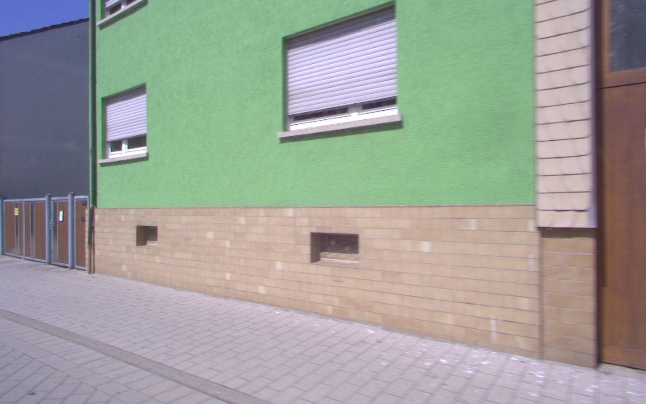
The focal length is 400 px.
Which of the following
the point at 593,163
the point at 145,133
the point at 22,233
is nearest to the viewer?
the point at 593,163

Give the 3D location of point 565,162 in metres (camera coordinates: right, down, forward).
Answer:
(2.21, -0.35, 3.72)

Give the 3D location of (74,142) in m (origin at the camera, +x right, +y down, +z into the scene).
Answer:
(-9.17, -2.11, 14.83)

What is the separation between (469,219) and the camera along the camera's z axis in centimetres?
420

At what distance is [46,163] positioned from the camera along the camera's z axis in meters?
14.1

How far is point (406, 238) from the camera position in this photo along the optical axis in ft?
15.1

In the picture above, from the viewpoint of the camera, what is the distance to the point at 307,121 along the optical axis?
18.8 feet

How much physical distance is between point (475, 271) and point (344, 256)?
1720 millimetres

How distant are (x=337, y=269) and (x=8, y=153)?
44.4ft

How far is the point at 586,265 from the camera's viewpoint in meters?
3.64

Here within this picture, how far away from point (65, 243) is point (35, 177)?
5557 mm

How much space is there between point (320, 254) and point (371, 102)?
205cm

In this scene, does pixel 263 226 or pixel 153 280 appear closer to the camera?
pixel 263 226

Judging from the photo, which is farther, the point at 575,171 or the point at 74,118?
the point at 74,118

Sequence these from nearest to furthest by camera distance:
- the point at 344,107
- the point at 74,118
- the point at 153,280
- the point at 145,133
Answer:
the point at 344,107, the point at 153,280, the point at 145,133, the point at 74,118

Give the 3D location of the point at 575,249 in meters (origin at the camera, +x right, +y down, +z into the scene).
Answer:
(2.31, 0.41, 3.71)

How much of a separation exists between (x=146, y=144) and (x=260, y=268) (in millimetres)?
4506

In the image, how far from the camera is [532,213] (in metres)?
3.87

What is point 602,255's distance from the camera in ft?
12.5

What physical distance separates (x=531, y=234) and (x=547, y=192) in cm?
41

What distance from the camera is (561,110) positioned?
147 inches

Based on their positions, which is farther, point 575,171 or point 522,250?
point 522,250

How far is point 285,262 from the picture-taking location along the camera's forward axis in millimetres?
5630
